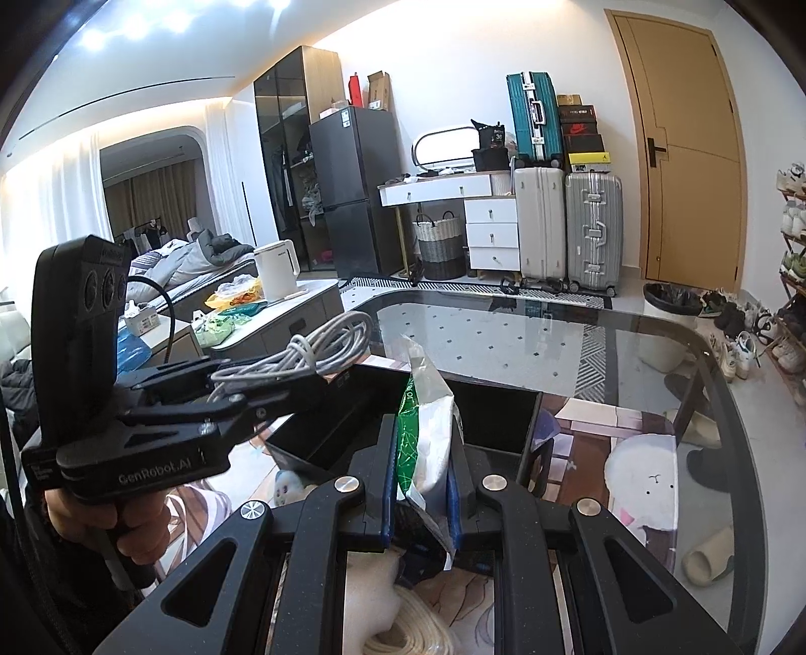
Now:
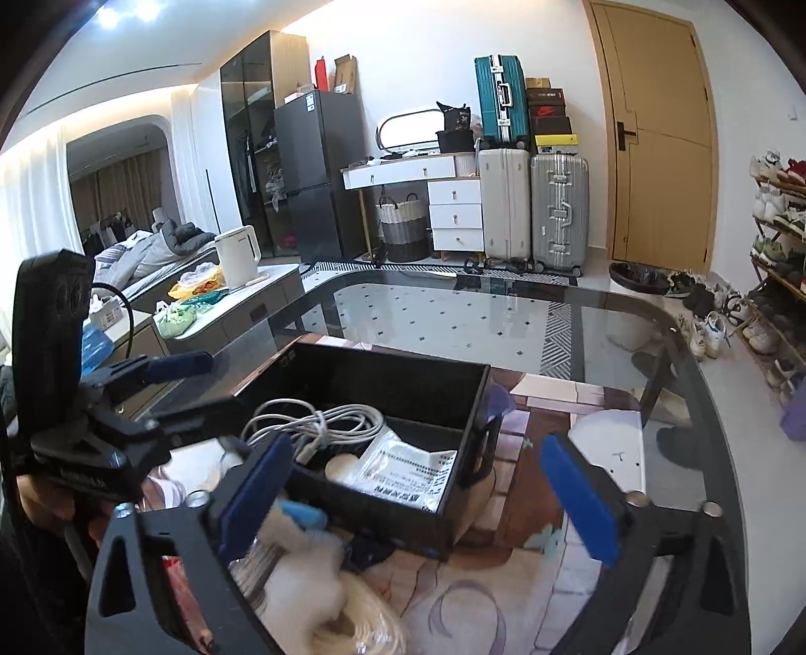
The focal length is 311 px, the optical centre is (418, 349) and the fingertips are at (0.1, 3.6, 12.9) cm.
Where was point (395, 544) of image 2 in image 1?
[446, 561]
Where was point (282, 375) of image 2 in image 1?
[337, 395]
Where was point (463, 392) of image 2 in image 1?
[517, 417]
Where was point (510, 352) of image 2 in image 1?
[546, 373]
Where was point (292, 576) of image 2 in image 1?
[353, 589]
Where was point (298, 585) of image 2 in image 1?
[357, 597]
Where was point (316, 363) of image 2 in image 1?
[370, 384]
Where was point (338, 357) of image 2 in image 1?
[396, 380]
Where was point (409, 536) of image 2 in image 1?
[464, 552]
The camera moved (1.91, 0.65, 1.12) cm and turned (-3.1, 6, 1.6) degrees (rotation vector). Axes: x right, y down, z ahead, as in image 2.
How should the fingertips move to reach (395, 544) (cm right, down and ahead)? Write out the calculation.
In image 1: (446, 561)
Lens distortion: too large to triangulate
Depth ≈ 16.8 cm
Right of the camera ≈ -1.5 cm
Down from the camera ≈ 12.4 cm
From the fingertips = (right, down, depth) - fingertips = (-1.5, 12.4, 16.8) - (0.1, 3.6, 12.9) = (-1.6, 8.8, 3.9) cm
Between the fingers? no
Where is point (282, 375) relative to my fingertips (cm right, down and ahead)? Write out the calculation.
In image 1: (337, 395)
Lens distortion: too large to triangulate
Depth ≈ 25.3 cm
Right of the camera ≈ -11.9 cm
Down from the camera ≈ 2.3 cm
From the fingertips = (right, down, depth) - fingertips = (-11.9, 2.3, 25.3) - (0.1, 3.6, 12.9) = (-12.0, -1.3, 12.4) cm
Between the fingers? no
